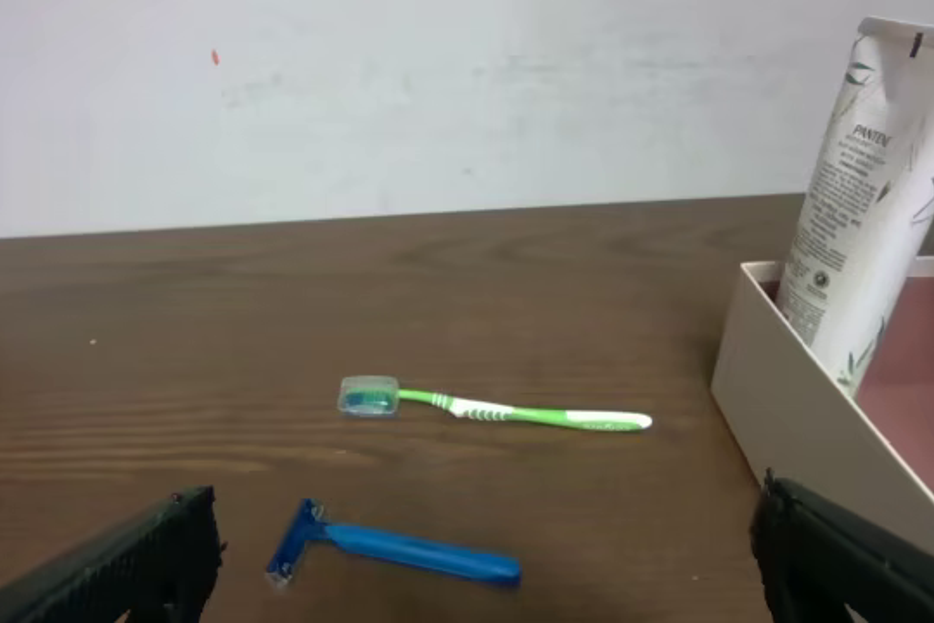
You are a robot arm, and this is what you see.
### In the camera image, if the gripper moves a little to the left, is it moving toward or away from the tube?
away from

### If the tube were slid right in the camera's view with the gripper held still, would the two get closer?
no

